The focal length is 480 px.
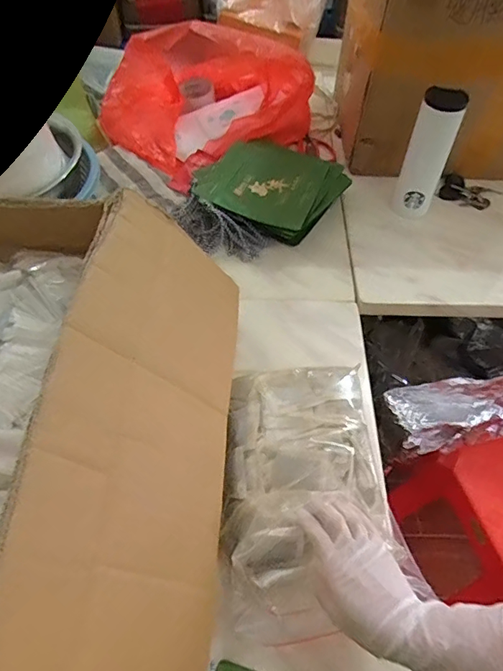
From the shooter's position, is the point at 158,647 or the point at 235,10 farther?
the point at 235,10

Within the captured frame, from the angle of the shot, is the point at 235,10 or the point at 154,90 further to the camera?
the point at 235,10

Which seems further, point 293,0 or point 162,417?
point 293,0

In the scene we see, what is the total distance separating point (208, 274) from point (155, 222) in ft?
0.322

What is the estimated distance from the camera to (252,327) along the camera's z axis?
734 mm

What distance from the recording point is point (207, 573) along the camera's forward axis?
18.68 inches

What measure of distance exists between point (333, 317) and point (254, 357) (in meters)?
0.151

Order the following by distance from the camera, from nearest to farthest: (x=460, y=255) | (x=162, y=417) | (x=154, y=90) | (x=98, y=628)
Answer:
(x=98, y=628) → (x=162, y=417) → (x=460, y=255) → (x=154, y=90)

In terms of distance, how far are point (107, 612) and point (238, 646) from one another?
0.604 feet

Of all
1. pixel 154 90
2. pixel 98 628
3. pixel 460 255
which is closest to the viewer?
pixel 98 628

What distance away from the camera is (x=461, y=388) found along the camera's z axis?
0.943 metres

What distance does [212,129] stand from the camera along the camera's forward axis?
39.23 inches

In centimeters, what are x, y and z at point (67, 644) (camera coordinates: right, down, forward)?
(-13.1, 22.0, 34.0)

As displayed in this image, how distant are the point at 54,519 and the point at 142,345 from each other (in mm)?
193

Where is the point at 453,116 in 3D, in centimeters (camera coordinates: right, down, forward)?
(31.0, -33.6, 73.1)

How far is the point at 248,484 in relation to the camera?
544 millimetres

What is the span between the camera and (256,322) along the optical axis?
74.1 cm

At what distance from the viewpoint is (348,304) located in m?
0.771

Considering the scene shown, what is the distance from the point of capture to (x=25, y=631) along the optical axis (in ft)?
1.043

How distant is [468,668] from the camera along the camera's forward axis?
1.198ft

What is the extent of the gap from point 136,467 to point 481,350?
960mm

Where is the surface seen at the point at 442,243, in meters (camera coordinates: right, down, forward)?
(0.341, -0.165, 0.848)

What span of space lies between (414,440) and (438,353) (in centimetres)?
27.9
